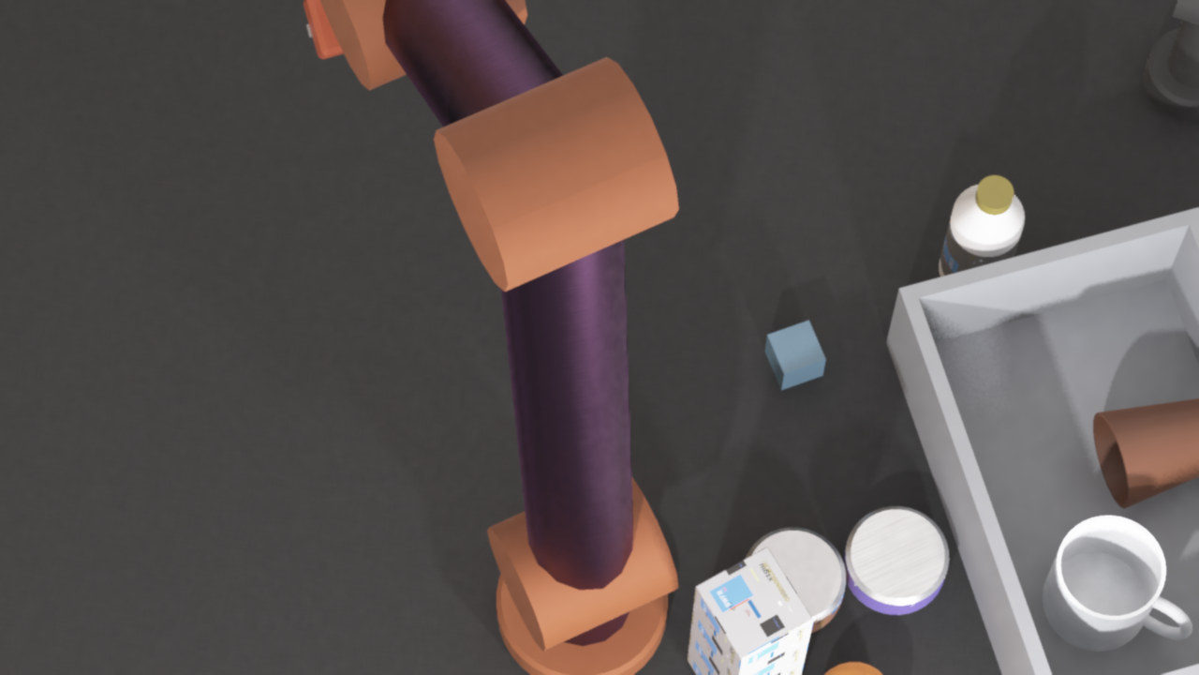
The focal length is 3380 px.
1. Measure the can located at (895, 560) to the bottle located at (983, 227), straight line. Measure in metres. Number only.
0.28
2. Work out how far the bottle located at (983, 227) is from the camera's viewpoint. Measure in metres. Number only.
2.77
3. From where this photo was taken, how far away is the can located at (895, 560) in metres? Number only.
2.76
